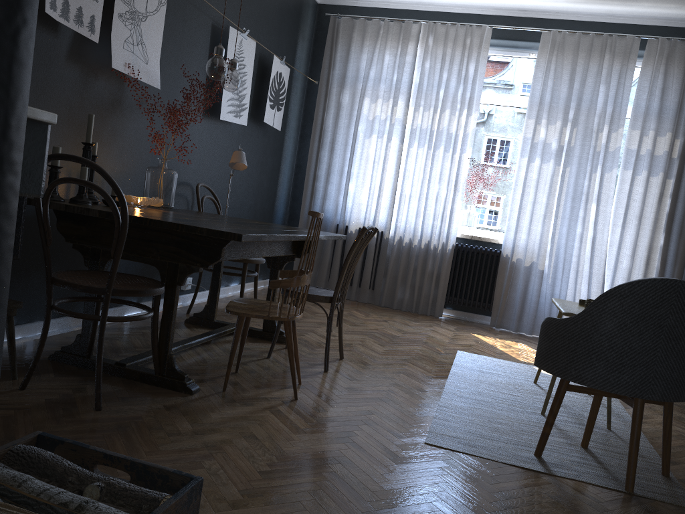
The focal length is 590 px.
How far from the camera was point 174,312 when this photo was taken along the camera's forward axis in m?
2.56

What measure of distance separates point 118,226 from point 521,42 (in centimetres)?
475

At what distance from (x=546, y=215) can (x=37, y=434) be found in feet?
16.4

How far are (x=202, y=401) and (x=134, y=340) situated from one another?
3.20ft

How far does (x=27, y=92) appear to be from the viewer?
480 mm

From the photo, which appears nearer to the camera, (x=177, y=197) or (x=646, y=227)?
(x=177, y=197)

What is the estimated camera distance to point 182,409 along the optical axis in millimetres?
2352

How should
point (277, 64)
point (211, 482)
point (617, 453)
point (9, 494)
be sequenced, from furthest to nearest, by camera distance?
point (277, 64), point (617, 453), point (211, 482), point (9, 494)

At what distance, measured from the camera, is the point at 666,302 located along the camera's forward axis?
2.10m

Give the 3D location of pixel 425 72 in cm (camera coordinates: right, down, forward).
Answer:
(79, -186, 569)

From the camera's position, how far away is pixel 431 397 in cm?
304

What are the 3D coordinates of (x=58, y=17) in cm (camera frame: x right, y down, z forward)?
(-130, -114, 271)

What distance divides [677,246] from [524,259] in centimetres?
130

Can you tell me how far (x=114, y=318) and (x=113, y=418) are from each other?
372 millimetres

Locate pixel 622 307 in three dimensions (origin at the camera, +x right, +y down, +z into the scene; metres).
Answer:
(1.02, 0.15, 2.16)

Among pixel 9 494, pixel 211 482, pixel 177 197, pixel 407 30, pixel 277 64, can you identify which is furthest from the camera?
pixel 407 30

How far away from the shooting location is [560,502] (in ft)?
6.66

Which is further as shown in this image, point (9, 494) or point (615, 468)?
point (615, 468)

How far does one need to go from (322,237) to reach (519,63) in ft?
12.0

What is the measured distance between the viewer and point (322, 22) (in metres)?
6.11

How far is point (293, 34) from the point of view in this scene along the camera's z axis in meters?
5.63

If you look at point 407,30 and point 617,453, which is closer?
point 617,453

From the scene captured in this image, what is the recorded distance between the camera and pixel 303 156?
623 centimetres
